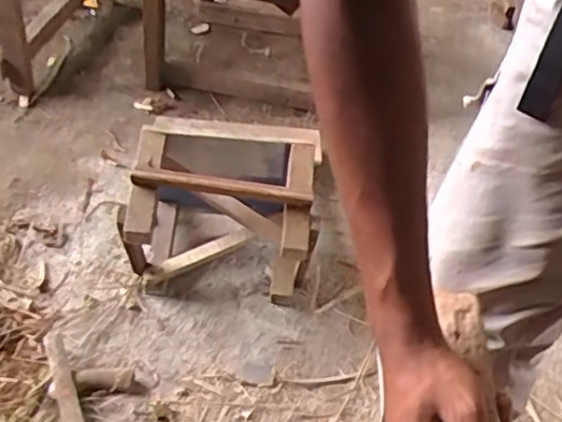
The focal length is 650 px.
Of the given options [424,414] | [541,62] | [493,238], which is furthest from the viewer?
[493,238]

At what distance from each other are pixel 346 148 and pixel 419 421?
18.2cm

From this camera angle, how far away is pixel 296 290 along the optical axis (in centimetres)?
122.5

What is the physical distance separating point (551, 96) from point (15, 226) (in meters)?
1.125

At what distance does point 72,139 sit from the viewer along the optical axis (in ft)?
5.152

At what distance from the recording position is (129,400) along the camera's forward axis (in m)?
1.012

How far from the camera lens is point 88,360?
106.8 centimetres

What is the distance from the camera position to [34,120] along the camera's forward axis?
1.640m

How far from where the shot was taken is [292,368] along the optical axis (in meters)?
1.095

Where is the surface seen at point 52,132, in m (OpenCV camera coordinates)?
(-0.547, -0.187, 1.587)

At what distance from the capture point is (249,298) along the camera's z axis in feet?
4.025

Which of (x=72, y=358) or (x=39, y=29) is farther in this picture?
(x=39, y=29)

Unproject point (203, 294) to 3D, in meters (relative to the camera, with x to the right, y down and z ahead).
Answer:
(-0.147, 0.159, 1.228)

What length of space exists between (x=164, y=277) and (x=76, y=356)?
20.8cm

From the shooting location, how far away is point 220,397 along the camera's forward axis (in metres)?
1.034

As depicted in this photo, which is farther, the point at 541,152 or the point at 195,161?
the point at 195,161

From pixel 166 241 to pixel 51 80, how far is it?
80.3 centimetres

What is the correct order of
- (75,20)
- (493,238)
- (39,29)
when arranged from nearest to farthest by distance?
(493,238)
(39,29)
(75,20)

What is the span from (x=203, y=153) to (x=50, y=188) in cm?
49.6

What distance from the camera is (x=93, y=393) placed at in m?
1.003

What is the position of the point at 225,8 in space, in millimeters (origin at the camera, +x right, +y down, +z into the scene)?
(-181, -664, 2195)

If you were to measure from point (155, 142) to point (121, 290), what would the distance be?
0.300m

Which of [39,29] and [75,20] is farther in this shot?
[75,20]
